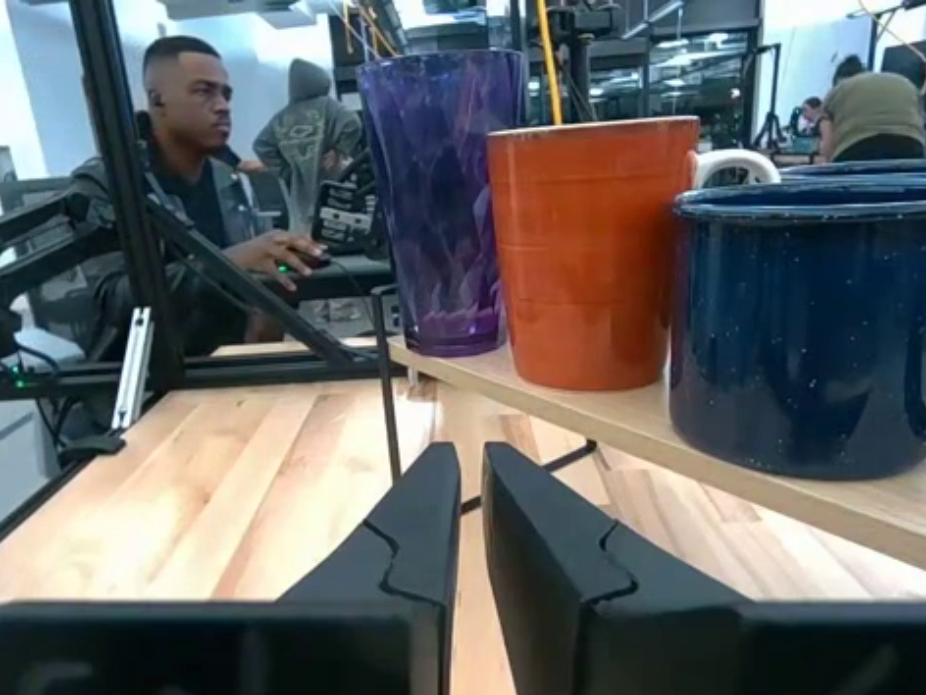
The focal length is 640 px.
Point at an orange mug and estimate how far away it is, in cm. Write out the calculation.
Location: (589, 246)
Opposite edges: (629, 121), (647, 383)
Apparent size = sqrt((647 - 629)^2 + (383 - 121)^2) = 263 px
Real size: about 11.6 cm
Distance = focal length * real size / apparent size = 640 * 11.6 / 263 = 28.2 cm
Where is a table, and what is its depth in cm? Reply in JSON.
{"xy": [246, 472], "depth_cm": 56.8}
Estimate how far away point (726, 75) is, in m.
4.27
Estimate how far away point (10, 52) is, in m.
3.63
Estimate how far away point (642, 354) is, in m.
0.29
